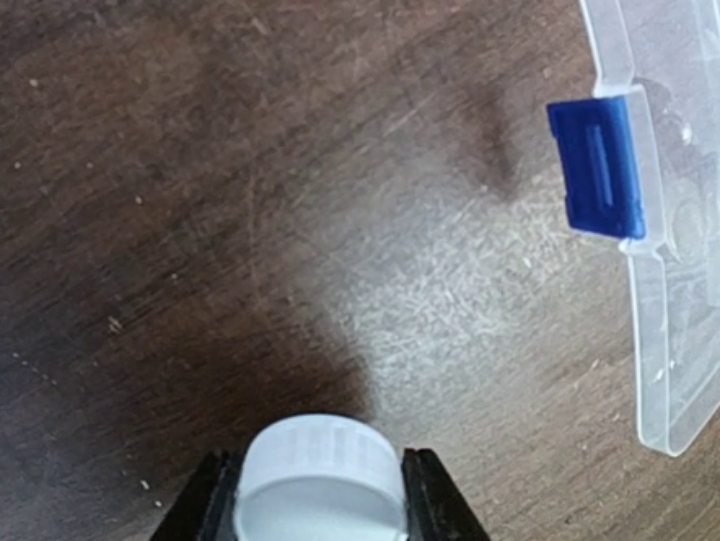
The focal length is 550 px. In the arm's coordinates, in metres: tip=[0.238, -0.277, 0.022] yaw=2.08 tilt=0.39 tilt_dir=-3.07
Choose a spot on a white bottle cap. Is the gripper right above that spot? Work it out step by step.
White bottle cap: pixel (320, 504)
Where the gripper would land: (320, 478)
Offset right in the image ≈ -0.003 m
Offset up in the image ≈ 0.007 m (as if seen from straight overhead; perspective puts the point's pixel below the landing spot)
Image right, in the arm's axes = (cos(yaw), sin(yaw)) = (cos(2.08), sin(2.08)) = (-0.487, 0.873)
Image up, in the arm's axes = (-sin(yaw), cos(yaw)) = (-0.873, -0.487)
Move = offset right × image right + offset up × image up = -0.003 × (-0.487, 0.873) + 0.007 × (-0.873, -0.487) = (-0.005, -0.006) m
New position = tip + move = (0.238, -0.277) + (-0.005, -0.006) = (0.233, -0.283) m
Length of the move = √((-0.005)² + (-0.006)²) = 0.008 m
Lined up (within 0.02 m)? 0.008 < 0.02, so yes
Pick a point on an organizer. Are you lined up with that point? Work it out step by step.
Organizer: pixel (693, 149)
Where the gripper would land: (320, 478)
Offset right in the image ≈ 0.098 m
Offset up in the image ≈ 0.063 m
Image right, in the arm's axes = (cos(yaw), sin(yaw)) = (cos(2.08), sin(2.08)) = (-0.487, 0.873)
Image up, in the arm's axes = (-sin(yaw), cos(yaw)) = (-0.873, -0.487)
Move = offset right × image right + offset up × image up = 0.098 × (-0.487, 0.873) + 0.063 × (-0.873, -0.487) = (-0.103, 0.055) m
New position = tip + move = (0.238, -0.277) + (-0.103, 0.055) = (0.135, -0.222) m
Length of the move = √((-0.103)² + 0.055²) = 0.117 m
Lined up (within 0.02 m)? 0.117 ≥ 0.02, so no
